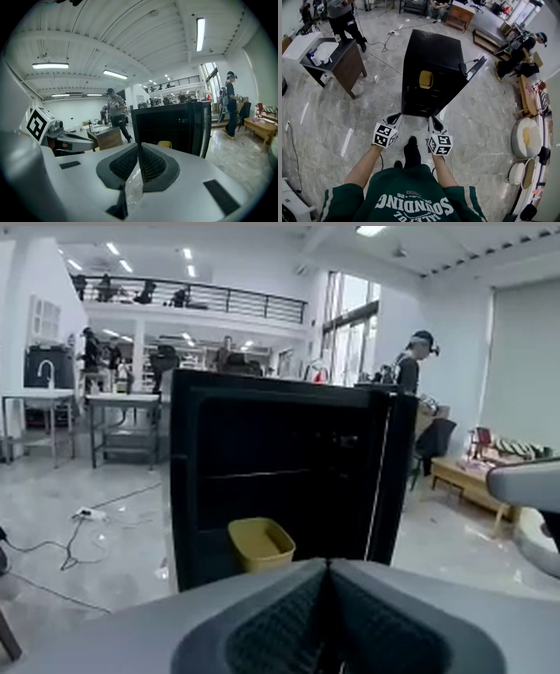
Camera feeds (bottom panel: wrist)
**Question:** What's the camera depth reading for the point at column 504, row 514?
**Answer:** Close to 2.03m.

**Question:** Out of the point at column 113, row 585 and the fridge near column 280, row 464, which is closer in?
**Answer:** It's the fridge near column 280, row 464.

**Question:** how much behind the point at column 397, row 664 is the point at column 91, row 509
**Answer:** I'd say 1.86m.

